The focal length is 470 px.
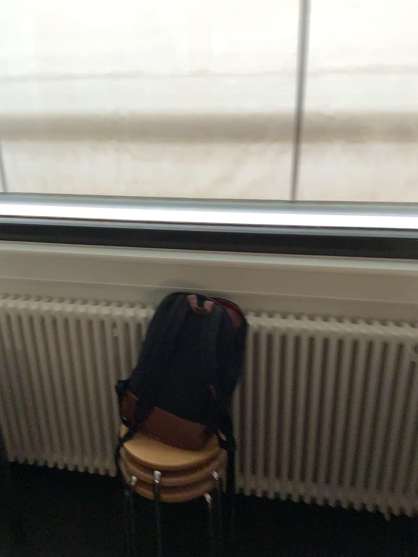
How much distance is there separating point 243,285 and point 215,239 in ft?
0.62

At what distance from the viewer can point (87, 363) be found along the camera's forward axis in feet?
5.70

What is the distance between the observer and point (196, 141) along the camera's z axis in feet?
5.69

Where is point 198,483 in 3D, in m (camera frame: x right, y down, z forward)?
(-0.03, 0.65, 1.44)

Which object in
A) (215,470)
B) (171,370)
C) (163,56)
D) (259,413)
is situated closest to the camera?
(171,370)

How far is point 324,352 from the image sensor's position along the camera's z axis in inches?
62.7

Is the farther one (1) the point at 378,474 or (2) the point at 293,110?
(1) the point at 378,474

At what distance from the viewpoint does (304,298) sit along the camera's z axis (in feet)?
5.12

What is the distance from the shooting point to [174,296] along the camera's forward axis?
1.46 metres

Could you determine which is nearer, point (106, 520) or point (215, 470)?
point (215, 470)

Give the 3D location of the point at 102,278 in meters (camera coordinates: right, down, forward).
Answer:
(-0.38, 0.02, 1.68)

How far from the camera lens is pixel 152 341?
1.42m

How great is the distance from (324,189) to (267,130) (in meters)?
0.30

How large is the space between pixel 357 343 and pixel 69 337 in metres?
1.02

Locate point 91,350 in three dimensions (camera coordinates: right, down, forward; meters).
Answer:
(-0.43, 0.29, 1.72)

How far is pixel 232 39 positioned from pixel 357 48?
0.41 m

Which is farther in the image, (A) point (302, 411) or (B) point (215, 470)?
(A) point (302, 411)

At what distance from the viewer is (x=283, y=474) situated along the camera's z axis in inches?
70.3

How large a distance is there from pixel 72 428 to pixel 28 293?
0.57 meters

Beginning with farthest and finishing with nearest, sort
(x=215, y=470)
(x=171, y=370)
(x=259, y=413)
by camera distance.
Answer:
(x=259, y=413) → (x=215, y=470) → (x=171, y=370)

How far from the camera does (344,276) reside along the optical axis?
4.89 feet

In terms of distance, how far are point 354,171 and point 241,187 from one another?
409 mm

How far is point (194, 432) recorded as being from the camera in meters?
1.37
